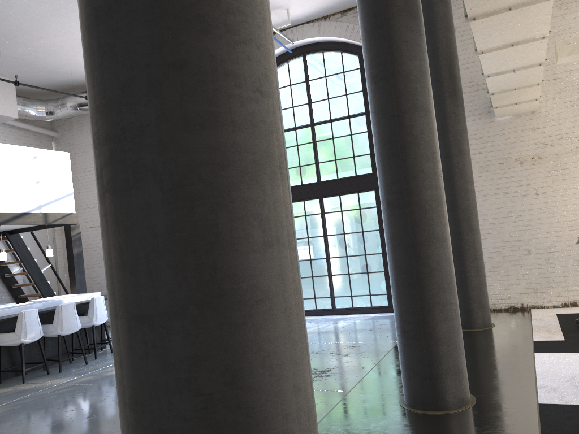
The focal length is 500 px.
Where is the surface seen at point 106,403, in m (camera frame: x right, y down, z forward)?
(-1.90, 1.85, 5.20)

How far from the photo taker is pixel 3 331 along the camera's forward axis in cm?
695

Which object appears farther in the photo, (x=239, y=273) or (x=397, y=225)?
(x=397, y=225)

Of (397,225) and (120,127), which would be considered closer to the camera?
(120,127)

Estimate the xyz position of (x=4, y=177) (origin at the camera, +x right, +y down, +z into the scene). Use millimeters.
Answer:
(-4460, -737, 7854)

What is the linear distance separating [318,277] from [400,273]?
5.53 meters

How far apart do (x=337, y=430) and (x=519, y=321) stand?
425 cm

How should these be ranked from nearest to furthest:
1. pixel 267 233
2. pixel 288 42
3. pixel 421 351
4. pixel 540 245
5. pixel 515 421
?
pixel 267 233
pixel 515 421
pixel 421 351
pixel 540 245
pixel 288 42

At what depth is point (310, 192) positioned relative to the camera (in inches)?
374

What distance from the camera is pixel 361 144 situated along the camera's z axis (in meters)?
9.12

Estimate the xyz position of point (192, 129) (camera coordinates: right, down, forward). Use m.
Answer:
(-0.23, -0.22, 1.17)

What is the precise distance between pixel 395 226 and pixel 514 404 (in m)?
1.65

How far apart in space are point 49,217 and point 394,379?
21.1 ft

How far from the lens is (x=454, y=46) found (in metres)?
6.90

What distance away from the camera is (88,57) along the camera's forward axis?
1273 millimetres

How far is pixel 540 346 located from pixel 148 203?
18.0 ft

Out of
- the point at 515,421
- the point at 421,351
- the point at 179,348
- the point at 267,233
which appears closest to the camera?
the point at 179,348

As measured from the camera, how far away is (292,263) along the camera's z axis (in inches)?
51.9

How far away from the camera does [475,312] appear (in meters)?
6.71

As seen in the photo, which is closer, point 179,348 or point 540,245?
point 179,348

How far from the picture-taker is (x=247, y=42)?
1.26 m

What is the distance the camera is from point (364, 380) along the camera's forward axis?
499 centimetres

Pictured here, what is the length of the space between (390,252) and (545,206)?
4637 millimetres
